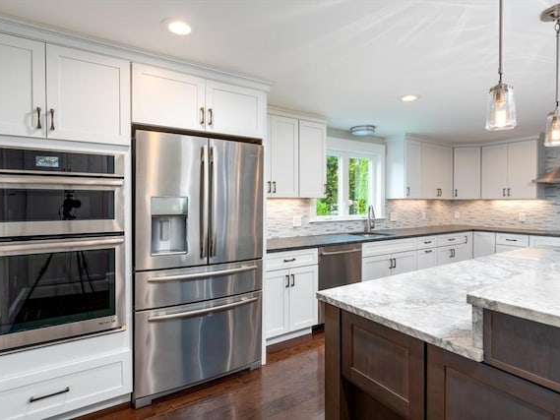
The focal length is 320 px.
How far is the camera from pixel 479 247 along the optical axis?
4.98 meters

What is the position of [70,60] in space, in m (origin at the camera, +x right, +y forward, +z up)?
(-1.24, 1.84, 0.88)

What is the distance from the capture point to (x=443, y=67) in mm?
2319

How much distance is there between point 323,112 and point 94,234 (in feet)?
8.40

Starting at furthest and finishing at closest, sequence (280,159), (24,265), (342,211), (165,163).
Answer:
(342,211), (280,159), (165,163), (24,265)

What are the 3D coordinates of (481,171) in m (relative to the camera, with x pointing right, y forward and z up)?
(3.20, 5.15, 0.61)

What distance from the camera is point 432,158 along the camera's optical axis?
4975mm

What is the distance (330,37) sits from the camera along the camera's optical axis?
1.90m

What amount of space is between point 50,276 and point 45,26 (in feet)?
4.63

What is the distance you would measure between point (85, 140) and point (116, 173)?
10.1 inches

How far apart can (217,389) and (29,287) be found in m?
1.41

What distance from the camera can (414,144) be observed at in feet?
15.5

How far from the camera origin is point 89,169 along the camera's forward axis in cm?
189

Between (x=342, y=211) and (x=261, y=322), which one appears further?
(x=342, y=211)

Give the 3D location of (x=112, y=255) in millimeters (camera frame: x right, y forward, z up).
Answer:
(-1052, 1963, -284)

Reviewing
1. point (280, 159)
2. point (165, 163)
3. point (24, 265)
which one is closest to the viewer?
point (24, 265)

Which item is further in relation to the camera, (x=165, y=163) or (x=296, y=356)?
(x=296, y=356)

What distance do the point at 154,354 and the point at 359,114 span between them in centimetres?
305

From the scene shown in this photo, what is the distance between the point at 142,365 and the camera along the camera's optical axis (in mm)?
2040

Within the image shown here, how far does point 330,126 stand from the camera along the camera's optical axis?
4133mm

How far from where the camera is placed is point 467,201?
5.63 m

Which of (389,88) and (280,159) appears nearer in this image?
(389,88)

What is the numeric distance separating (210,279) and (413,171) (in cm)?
362
